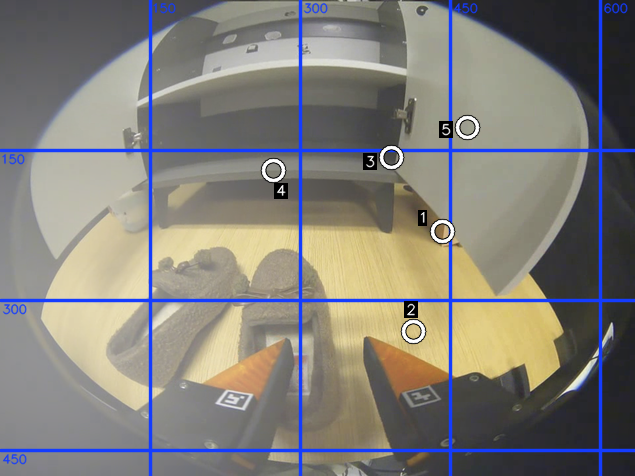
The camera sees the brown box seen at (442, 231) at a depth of 36.2 cm.
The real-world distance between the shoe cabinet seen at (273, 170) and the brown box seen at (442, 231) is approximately 33.8 cm.
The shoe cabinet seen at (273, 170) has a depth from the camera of 32.5 cm.
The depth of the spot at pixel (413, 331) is 23.4 cm.
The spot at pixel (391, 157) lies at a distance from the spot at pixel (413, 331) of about 37.7 cm.
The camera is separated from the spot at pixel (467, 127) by 13.0 cm.
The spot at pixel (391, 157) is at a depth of 39.8 cm.
